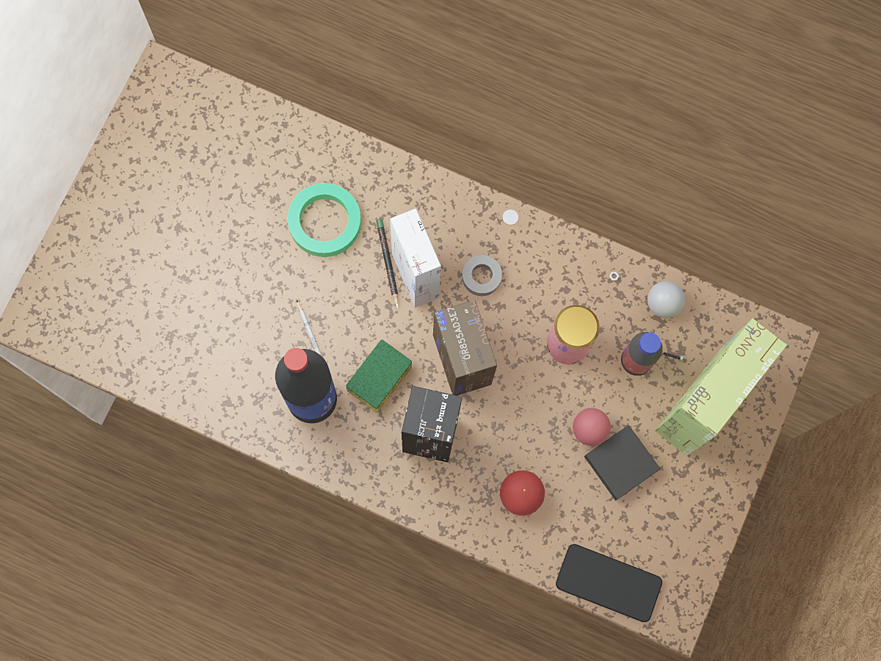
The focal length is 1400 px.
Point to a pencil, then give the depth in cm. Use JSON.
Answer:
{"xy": [308, 329], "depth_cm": 213.0}

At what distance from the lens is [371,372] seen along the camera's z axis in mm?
2084

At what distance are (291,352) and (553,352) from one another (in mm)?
458

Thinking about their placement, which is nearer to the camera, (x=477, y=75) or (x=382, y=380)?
(x=382, y=380)

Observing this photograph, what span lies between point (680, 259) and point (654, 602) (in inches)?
44.47

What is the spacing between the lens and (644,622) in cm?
205.1

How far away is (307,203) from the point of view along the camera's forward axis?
85.56 inches

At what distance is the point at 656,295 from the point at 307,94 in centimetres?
124.4

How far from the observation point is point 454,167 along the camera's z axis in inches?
120.08

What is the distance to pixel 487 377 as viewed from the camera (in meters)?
2.050

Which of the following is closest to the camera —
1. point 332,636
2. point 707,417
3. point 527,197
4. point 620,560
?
point 707,417

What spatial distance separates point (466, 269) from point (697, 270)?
1006 mm

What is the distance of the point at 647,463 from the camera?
2081mm

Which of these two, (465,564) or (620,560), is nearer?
(620,560)

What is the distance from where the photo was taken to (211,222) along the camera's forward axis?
2.173 meters

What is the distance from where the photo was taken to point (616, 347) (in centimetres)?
214.1

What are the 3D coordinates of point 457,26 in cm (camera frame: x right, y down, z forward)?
(3.7, -68.1, 312.3)

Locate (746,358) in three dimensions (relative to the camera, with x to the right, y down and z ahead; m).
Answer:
(0.421, 0.038, 1.922)

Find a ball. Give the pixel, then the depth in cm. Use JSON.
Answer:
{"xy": [592, 427], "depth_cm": 205.7}
